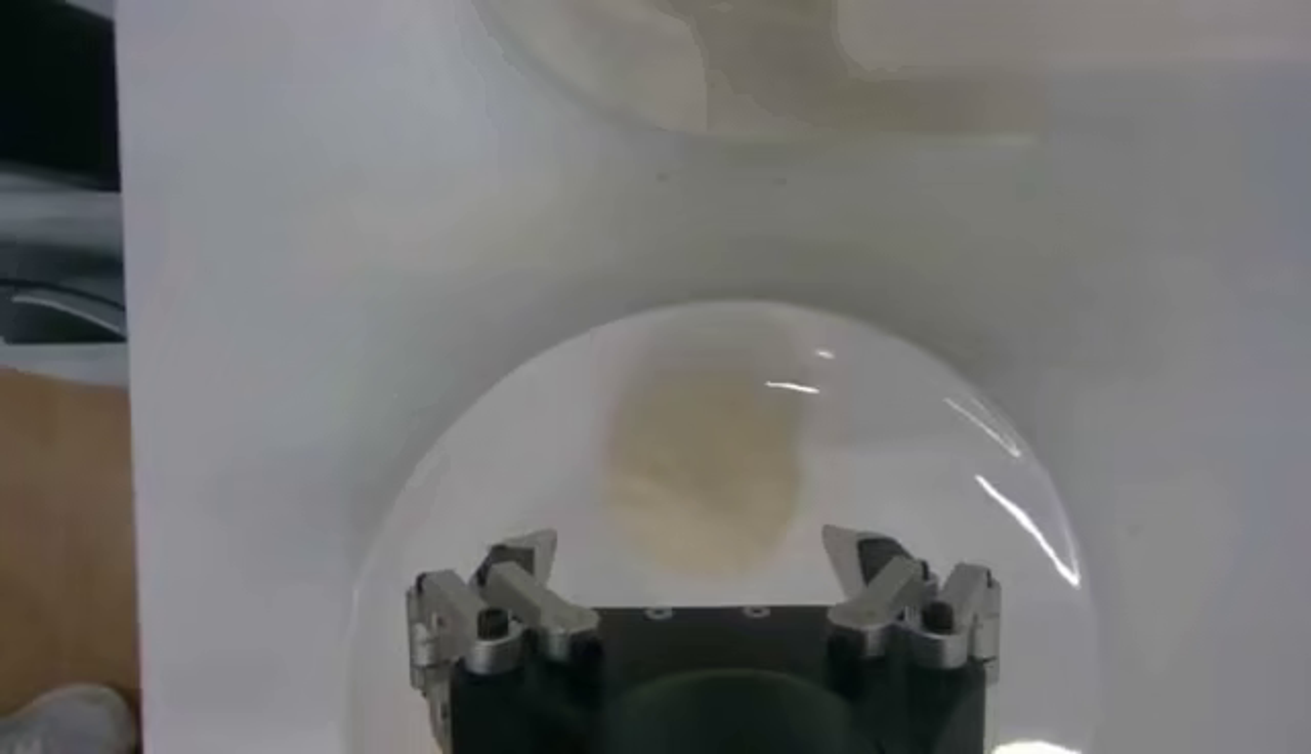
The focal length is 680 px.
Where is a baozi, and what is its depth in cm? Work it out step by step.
Location: (697, 462)
Edge pixels: (703, 367), (703, 574)
Apparent span = 574 - 367 = 207 px
True span ≈ 9.0 cm
Depth = focal length × true span / apparent span = 680 × 9.0 / 207 = 29.6 cm
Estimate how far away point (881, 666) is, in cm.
14.5
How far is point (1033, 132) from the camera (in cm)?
29.4
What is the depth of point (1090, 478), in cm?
30.6
